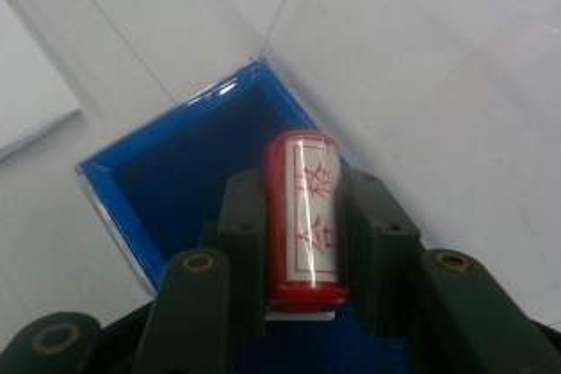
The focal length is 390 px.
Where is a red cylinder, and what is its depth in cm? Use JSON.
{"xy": [307, 291], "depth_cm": 8.6}
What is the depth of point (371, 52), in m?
0.18
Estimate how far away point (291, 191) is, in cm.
9.5
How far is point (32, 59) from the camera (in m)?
0.17
